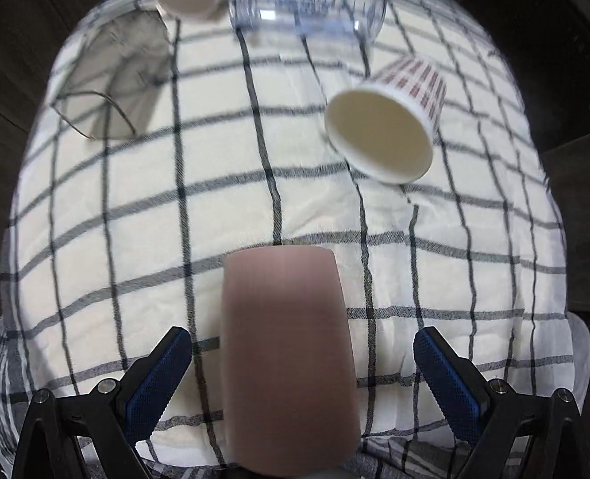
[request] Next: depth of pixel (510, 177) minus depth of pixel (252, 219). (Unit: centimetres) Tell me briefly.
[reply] Pixel (510, 177) is farther from the camera than pixel (252, 219) by 3.5 cm.
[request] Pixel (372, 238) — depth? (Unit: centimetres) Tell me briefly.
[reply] The depth of pixel (372, 238) is 18.2 cm.
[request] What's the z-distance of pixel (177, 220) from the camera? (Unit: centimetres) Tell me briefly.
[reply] The range from the camera to pixel (177, 220) is 17.0 cm.
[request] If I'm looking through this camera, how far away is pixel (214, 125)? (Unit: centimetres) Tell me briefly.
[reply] The range from the camera to pixel (214, 125) is 18.2 cm.
